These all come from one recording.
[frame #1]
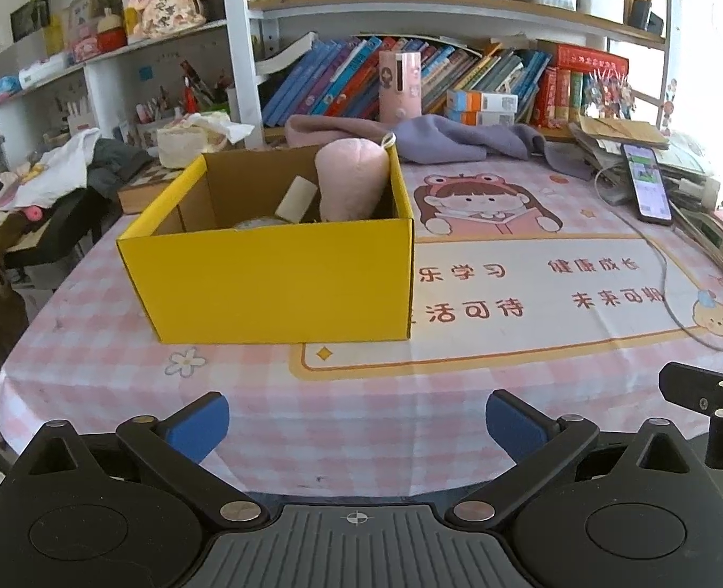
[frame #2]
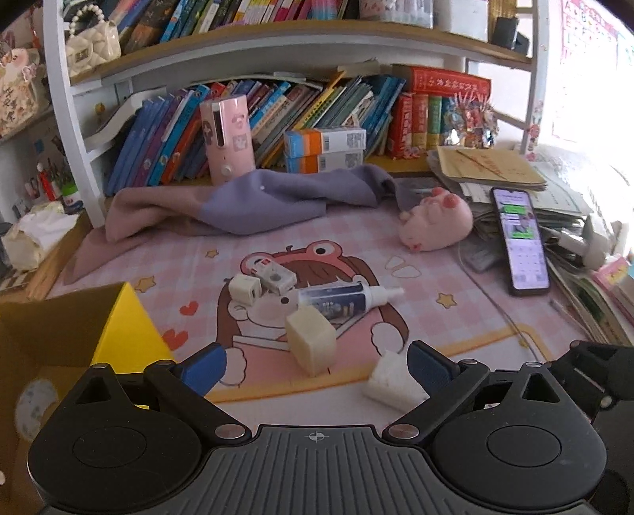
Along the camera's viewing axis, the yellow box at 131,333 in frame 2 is 18.9 cm out.
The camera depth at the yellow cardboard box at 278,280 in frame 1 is 29.8 cm.
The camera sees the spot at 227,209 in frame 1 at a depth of 47.9 cm.
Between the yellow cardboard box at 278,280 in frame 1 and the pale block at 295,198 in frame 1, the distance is 16.5 cm.
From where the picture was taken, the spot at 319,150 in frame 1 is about 39.8 cm away.
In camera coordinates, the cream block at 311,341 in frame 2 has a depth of 23.4 cm.
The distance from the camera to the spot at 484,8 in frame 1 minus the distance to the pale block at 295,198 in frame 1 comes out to 19.3 cm.
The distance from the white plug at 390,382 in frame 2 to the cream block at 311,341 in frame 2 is 7.4 cm.
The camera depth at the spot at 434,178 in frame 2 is 53.5 cm.
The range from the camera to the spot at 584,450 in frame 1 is 7.5 cm.
